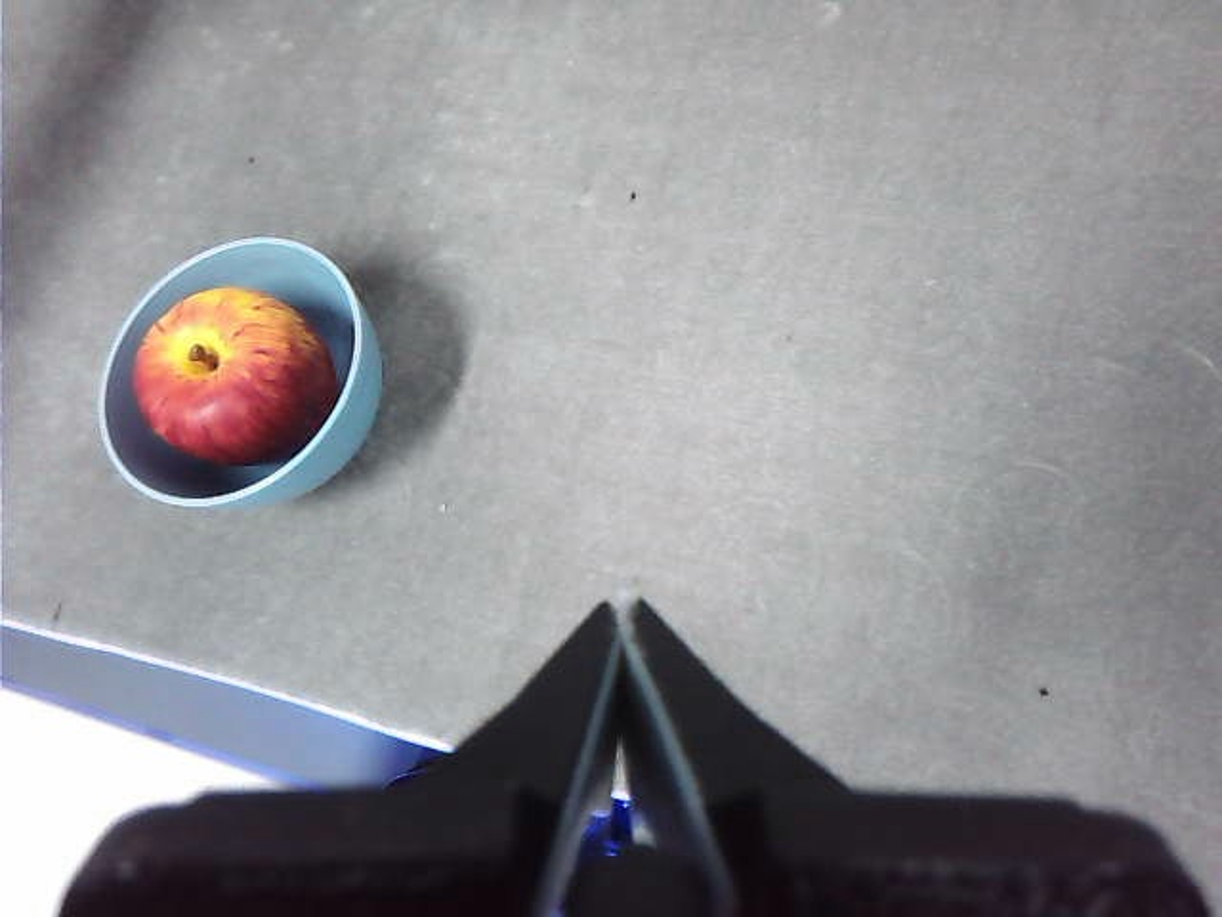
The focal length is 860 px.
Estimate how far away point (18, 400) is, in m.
0.449
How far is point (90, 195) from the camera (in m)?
0.482
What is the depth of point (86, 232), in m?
0.475
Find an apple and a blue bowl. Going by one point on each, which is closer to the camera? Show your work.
Apple: at (235, 383), depth: about 34.4 cm
Blue bowl: at (287, 268), depth: about 38.3 cm
Depths: 34.4 < 38.3
Answer: apple
